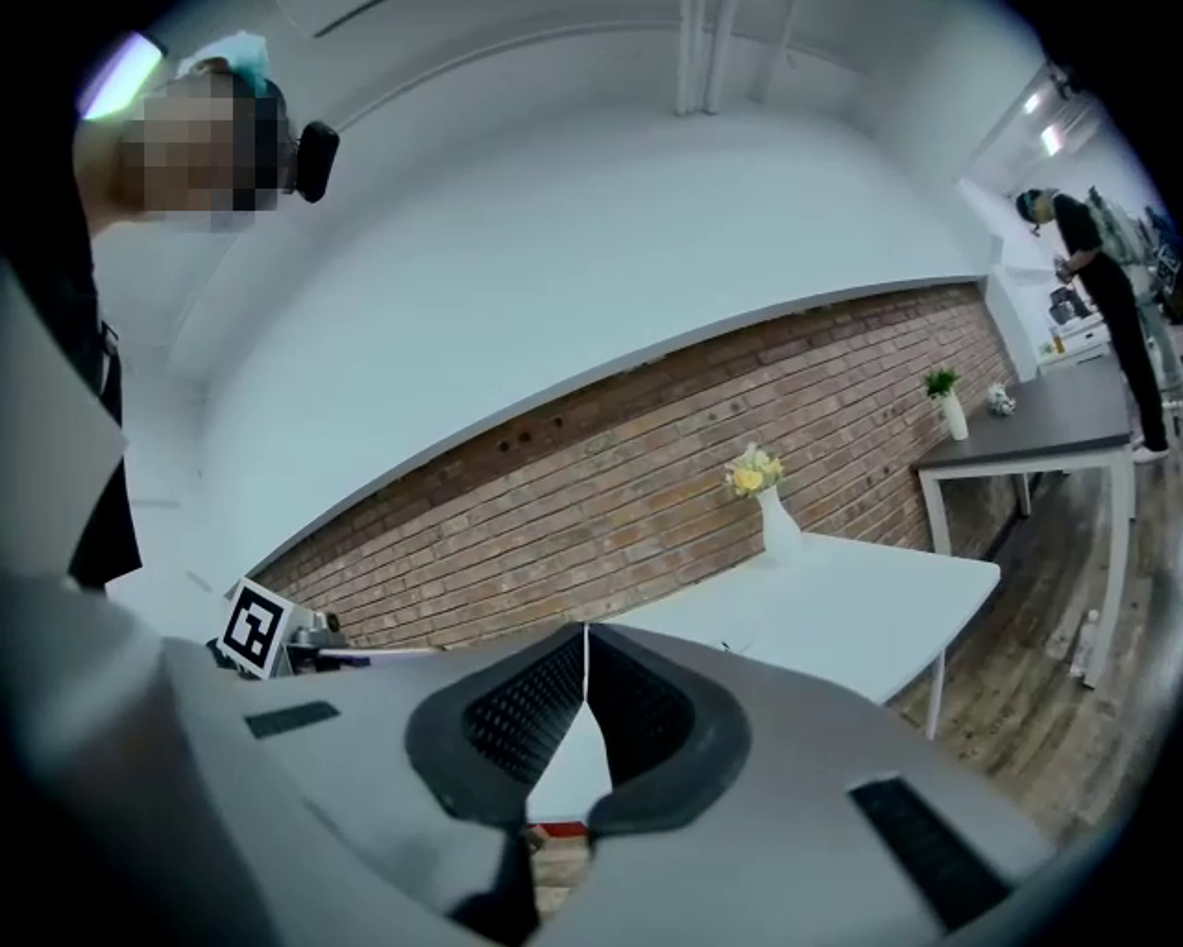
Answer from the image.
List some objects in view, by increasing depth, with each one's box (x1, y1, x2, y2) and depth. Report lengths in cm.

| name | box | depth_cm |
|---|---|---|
| yellow flower bouquet | [725, 442, 784, 498] | 59.2 |
| white flower vase | [756, 486, 804, 566] | 60.6 |

